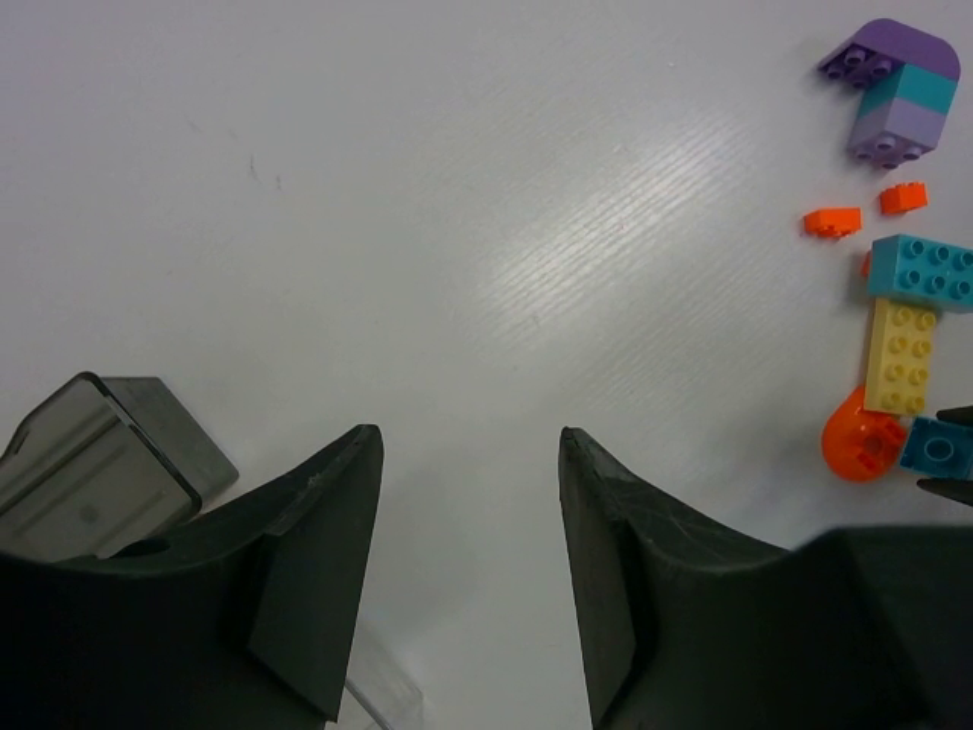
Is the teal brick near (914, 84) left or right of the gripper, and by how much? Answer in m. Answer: Right 0.232 metres.
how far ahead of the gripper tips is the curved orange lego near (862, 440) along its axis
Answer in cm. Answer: 10.1 centimetres.
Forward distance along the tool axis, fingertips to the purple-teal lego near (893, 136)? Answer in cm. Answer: 21.6 centimetres.
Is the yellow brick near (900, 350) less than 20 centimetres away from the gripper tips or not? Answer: No.
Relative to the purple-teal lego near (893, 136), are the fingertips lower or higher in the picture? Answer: Lower.
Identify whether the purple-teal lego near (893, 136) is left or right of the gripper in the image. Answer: Right.
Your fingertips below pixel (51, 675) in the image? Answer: No.
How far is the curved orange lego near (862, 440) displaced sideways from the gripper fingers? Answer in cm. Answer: Right 21.8 centimetres.
